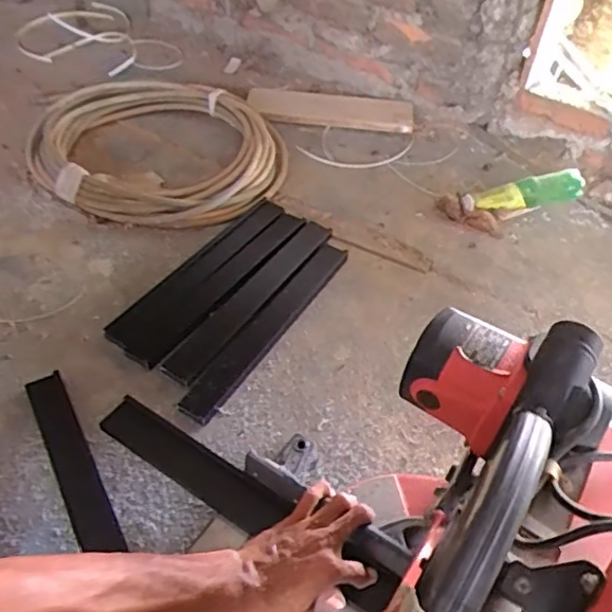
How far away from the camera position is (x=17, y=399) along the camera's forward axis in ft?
2.57

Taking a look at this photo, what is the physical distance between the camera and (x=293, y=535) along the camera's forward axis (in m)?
0.55

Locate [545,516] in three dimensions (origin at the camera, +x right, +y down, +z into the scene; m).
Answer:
(0.180, 0.158, 0.459)

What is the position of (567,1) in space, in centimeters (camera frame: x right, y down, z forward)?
(45.8, -53.4, 107.2)

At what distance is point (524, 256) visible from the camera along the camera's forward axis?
1020 mm

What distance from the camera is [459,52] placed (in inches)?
46.56

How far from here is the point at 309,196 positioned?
3.571 ft

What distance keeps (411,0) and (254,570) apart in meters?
1.08

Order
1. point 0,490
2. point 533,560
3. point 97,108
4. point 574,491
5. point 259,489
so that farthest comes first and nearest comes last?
point 97,108, point 0,490, point 259,489, point 574,491, point 533,560

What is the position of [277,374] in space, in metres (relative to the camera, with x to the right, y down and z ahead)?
(-0.039, 0.094, 0.842)

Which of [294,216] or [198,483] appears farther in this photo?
[294,216]

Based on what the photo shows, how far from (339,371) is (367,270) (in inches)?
7.90

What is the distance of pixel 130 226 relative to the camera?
39.82 inches

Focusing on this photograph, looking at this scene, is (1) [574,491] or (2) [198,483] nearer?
(1) [574,491]

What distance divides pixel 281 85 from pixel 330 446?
842mm

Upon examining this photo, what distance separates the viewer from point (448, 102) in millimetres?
1261

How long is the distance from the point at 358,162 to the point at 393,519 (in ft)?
2.44

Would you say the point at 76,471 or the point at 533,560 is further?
the point at 76,471

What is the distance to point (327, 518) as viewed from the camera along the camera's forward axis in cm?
55.5

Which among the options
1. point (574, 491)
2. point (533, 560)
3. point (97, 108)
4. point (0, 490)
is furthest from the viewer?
point (97, 108)

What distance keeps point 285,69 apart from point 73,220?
0.63 metres

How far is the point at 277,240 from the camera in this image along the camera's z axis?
1006 millimetres

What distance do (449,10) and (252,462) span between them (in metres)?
0.93
